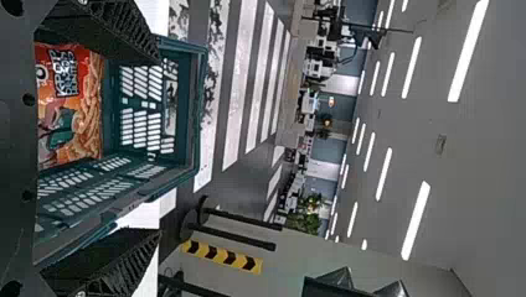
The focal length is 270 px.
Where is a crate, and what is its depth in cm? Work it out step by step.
Pixel: (92, 188)
Opposite edges: (77, 239), (196, 46)
Apparent size = √((196 - 77)² + (239 - 46)²) = 227 px
Actual size ≈ 26.6 cm
Distance = focal length · actual size / apparent size = 270 · 26.6 / 227 = 31.6 cm
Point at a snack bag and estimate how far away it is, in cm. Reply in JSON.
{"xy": [70, 66], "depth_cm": 30.6}
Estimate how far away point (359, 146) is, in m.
10.517
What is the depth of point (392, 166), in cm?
572.2
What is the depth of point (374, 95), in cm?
942.7
